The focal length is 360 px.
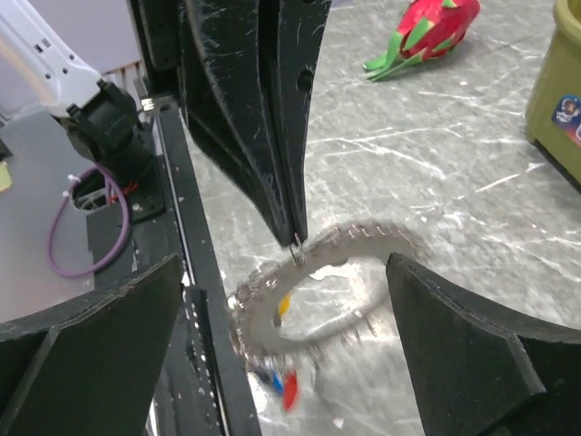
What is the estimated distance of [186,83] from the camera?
149 millimetres

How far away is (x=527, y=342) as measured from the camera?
2.39 inches

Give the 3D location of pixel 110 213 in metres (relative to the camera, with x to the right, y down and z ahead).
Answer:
(-0.257, -0.006, 0.520)

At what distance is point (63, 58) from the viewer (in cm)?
39.7

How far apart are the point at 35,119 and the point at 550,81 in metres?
0.818

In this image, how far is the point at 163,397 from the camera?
0.377 m

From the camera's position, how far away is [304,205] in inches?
6.87

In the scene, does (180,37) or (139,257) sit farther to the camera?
(139,257)

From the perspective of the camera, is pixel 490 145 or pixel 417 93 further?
pixel 417 93

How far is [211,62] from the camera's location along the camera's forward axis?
12.0 cm

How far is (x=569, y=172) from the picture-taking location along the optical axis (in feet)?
1.367

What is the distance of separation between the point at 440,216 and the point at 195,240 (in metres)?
0.311

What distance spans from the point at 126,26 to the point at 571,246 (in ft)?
2.546

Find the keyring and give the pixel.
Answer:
[363,238]

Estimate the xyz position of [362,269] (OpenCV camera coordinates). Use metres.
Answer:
(0.083, 0.059, 0.418)

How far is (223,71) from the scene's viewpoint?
4.89 inches

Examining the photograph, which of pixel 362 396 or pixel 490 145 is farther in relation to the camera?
pixel 490 145

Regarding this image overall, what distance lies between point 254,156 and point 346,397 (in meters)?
0.291
